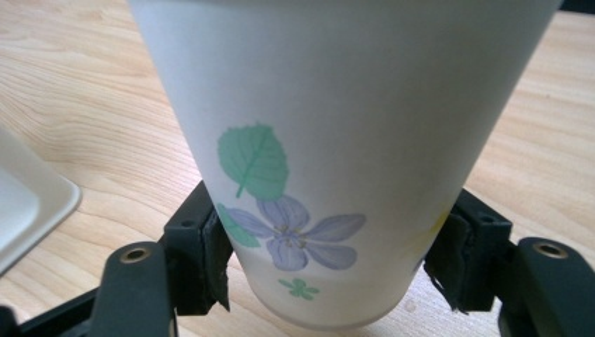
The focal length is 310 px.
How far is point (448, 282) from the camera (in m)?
0.08
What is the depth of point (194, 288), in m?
0.07
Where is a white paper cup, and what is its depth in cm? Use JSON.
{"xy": [340, 96], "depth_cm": 3.6}
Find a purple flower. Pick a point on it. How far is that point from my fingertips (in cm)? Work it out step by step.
Where the fingertips would meet: pixel (320, 191), depth ≈ 11.2 cm
Purple flower: pixel (293, 243), depth ≈ 5.9 cm
Ahead = object depth − fingertip depth = 5.9 − 11.2 = -5.3 cm
Right of the fingertips ≈ -0.9 cm
Down from the fingertips ≈ 0.6 cm
Straight-line distance = √(ahead² + right² + down²) = √((-5.3)² + (-0.9)² + 0.6²) = 5.4 cm
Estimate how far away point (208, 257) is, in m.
0.07
